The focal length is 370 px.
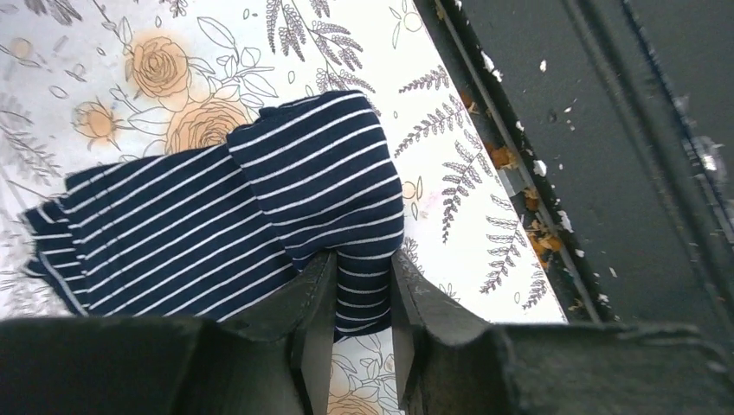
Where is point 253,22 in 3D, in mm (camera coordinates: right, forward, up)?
(-51, 164, 84)

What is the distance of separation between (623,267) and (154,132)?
0.218 m

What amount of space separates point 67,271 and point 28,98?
8.3 centimetres

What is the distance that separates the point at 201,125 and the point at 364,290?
4.09 inches

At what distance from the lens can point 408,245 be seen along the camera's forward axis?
16.6cm

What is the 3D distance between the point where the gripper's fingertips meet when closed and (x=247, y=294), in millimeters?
51

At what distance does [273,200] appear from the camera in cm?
13.4

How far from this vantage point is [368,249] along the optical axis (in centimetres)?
13.7

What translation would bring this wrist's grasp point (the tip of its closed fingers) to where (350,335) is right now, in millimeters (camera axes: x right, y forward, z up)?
(-5, 2, -32)

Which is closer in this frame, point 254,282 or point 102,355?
point 102,355

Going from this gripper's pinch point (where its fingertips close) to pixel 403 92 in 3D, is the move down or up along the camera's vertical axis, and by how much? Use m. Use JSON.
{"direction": "up", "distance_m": 0.071}

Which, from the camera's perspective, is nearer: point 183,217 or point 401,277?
point 401,277

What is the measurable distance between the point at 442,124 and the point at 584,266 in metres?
0.088

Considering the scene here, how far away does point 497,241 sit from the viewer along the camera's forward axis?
0.164m

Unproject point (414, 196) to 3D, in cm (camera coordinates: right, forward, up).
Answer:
(2.0, 16.4, 0.6)

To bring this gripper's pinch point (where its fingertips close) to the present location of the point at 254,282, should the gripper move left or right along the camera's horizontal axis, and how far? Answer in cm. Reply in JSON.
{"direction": "left", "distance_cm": 4.5}

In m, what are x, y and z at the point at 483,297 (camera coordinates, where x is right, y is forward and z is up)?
(0.051, 0.165, -0.038)

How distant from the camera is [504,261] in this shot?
164mm

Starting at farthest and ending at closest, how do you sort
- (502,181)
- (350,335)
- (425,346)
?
(502,181), (350,335), (425,346)

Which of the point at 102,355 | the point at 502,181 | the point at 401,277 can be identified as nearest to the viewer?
the point at 102,355

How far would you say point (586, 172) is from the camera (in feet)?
0.524

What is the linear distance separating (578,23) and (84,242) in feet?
0.756

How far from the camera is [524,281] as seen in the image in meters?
0.164

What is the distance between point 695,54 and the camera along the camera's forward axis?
0.499ft

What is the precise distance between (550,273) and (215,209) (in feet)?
0.490

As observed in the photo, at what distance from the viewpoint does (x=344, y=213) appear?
0.135 metres

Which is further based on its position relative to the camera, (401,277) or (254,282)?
(254,282)
